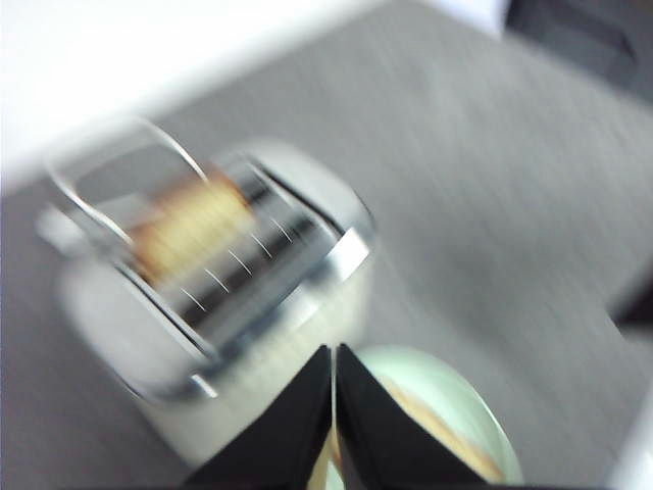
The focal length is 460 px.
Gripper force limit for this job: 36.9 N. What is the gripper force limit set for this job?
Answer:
36.9 N
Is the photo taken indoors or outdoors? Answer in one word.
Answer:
Indoors
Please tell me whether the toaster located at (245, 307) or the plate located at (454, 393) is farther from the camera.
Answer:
the plate
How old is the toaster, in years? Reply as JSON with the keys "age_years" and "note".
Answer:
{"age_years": null, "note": "The toaster's age can't be told from the photo."}
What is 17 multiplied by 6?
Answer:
17 multiplied by 6 is 102.
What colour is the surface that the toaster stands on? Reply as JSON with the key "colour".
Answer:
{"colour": "grey"}
